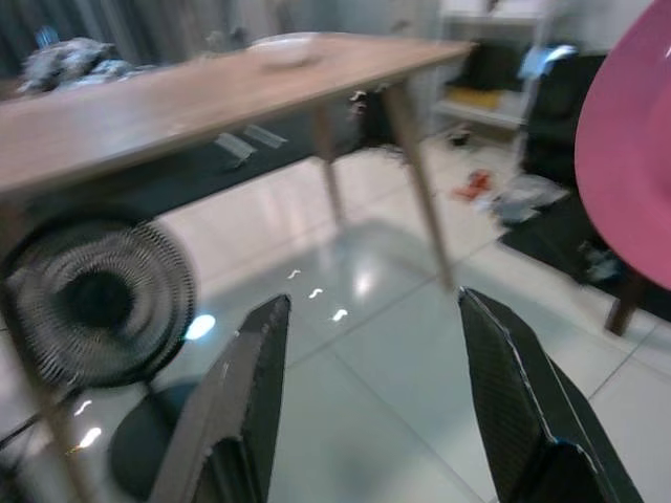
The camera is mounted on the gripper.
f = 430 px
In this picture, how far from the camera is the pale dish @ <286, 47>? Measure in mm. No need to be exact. Judging by eye, the pale dish @ <286, 47> is 900mm from the camera.
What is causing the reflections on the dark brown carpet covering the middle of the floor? It's pale, shiny tile, not carpet.
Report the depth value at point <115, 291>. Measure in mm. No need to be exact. The distance from the camera to point <115, 291> is 708mm.
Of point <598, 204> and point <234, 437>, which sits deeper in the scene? Between point <598, 204> and point <234, 437>, the object deeper in the scene is point <598, 204>.
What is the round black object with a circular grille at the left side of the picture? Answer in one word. Fan
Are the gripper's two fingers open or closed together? The gripper's fingers are open, with a wide gap between them.
